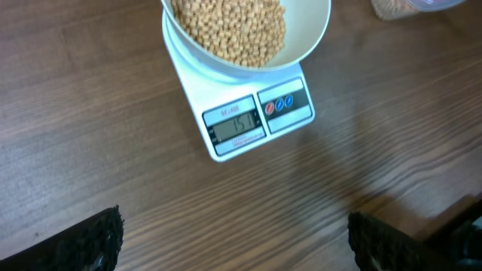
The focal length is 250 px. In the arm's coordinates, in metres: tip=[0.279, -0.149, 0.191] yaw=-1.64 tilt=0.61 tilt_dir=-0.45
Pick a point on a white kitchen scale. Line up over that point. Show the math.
White kitchen scale: at (250, 109)
Where the gripper would land: (196, 182)
Error right in the image ≈ 0.060 m
Error up in the image ≈ 0.087 m
Image right, in the arm's axes = (cos(yaw), sin(yaw)) = (cos(-1.64), sin(-1.64)) = (-0.069, -0.998)
Image up, in the arm's axes = (-sin(yaw), cos(yaw)) = (0.998, -0.069)
Move = error right × image right + error up × image up = 0.060 × (-0.069, -0.998) + 0.087 × (0.998, -0.069) = (0.083, -0.066) m
Target = tip + move = (0.279, -0.149) + (0.083, -0.066) = (0.362, -0.215) m
Length of the move = √(0.083² + (-0.066)²) = 0.106 m
Lined up before the move (within 0.02 m)? 0.106 ≥ 0.02, so no
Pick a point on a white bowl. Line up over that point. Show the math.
White bowl: at (306, 15)
Where the gripper would land: (196, 182)
Error right in the image ≈ 0.107 m
Error up in the image ≈ 0.183 m
Image right, in the arm's axes = (cos(yaw), sin(yaw)) = (cos(-1.64), sin(-1.64)) = (-0.069, -0.998)
Image up, in the arm's axes = (-sin(yaw), cos(yaw)) = (0.998, -0.069)
Move = error right × image right + error up × image up = 0.107 × (-0.069, -0.998) + 0.183 × (0.998, -0.069) = (0.175, -0.119) m
Target = tip + move = (0.279, -0.149) + (0.175, -0.119) = (0.454, -0.268) m
Length of the move = √(0.175² + (-0.119)²) = 0.212 m
Lined up before the move (within 0.02 m)? 0.212 ≥ 0.02, so no
